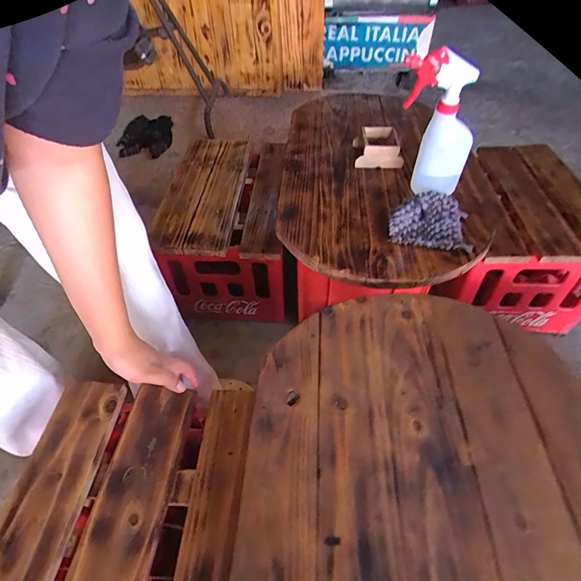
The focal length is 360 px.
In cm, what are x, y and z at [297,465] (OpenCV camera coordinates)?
(0.7, 18.5, 38.1)

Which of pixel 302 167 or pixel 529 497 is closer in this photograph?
pixel 529 497

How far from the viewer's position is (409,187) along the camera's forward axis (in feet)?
2.180

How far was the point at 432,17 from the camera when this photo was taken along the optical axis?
1357 mm

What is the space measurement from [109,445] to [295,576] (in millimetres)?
318

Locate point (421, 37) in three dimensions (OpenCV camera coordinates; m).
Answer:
(0.493, -0.952, 1.356)

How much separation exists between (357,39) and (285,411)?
156.7 cm

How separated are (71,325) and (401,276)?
84.0cm

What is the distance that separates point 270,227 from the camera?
74.9 cm

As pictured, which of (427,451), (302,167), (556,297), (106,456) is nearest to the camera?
(427,451)

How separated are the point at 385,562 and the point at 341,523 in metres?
0.047

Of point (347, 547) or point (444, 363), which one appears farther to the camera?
point (444, 363)

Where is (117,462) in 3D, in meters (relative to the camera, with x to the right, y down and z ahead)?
(-0.224, 0.222, 0.465)

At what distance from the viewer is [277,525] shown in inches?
13.56

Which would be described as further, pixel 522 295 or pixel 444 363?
pixel 522 295

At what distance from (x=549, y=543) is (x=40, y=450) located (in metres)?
0.581

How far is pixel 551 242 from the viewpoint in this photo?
0.742m

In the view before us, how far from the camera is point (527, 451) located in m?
0.376

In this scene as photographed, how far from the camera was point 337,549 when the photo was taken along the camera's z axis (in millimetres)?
328

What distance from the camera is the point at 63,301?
3.138ft

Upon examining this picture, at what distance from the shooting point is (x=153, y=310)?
0.526 meters

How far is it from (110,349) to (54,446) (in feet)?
0.580

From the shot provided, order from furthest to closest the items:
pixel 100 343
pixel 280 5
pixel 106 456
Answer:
pixel 280 5 > pixel 106 456 > pixel 100 343
